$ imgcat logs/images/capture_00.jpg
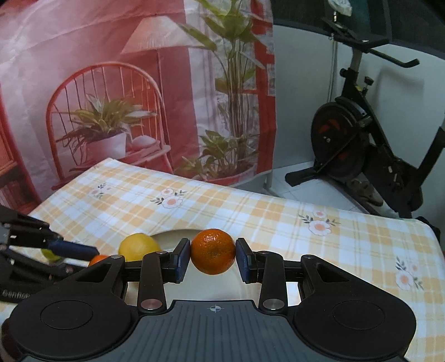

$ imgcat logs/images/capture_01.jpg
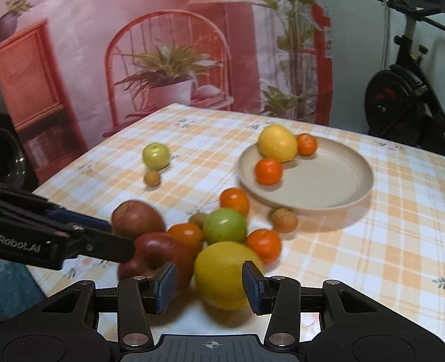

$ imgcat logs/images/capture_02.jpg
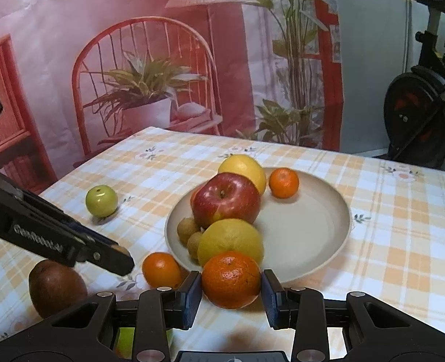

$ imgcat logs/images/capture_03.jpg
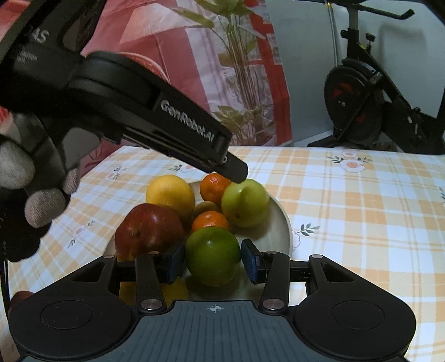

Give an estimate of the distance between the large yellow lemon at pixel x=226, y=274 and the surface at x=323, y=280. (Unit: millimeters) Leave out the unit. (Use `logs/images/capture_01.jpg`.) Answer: 104
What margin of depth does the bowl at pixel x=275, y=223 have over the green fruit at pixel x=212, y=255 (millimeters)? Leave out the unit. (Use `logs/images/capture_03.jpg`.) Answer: 67
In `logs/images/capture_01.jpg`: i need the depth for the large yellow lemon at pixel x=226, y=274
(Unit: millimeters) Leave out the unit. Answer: 178
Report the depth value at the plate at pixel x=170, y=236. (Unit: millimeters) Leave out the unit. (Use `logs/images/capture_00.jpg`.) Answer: 286
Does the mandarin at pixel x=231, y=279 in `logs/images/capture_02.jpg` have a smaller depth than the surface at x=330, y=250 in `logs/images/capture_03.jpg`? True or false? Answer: true
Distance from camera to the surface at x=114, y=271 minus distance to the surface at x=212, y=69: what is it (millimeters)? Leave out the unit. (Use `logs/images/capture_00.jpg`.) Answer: -579
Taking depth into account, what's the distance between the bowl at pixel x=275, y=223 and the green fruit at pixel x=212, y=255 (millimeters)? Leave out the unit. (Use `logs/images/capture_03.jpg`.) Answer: 90
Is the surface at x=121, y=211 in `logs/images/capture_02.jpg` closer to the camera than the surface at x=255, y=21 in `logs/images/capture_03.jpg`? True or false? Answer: true
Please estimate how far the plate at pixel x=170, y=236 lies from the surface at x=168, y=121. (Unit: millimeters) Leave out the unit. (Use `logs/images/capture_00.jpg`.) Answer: 521
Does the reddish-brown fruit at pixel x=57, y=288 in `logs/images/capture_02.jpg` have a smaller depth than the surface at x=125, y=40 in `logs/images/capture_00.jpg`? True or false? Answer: true
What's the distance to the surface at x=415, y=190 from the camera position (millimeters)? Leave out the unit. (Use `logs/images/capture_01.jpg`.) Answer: 300
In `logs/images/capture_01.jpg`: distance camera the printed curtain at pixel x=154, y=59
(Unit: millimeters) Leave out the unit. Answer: 691
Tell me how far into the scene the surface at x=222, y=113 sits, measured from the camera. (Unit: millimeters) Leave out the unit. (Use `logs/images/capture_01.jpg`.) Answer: 629
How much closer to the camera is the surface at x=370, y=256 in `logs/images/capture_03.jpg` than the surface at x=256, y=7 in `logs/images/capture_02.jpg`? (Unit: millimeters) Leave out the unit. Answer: 573
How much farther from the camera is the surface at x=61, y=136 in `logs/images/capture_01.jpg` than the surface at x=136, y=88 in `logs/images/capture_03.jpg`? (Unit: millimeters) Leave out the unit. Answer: 598
